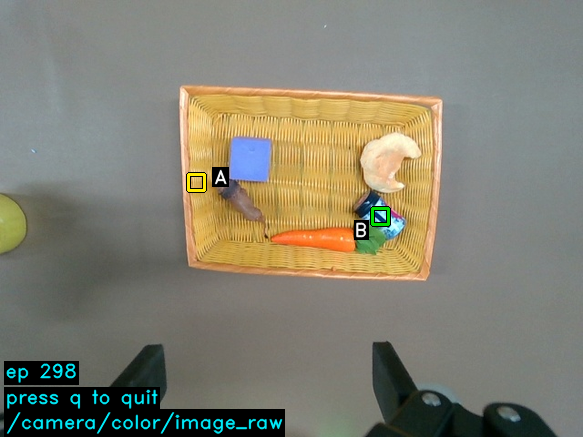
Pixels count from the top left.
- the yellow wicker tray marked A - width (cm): 39
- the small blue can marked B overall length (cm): 8
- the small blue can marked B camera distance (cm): 57
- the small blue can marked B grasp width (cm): 4
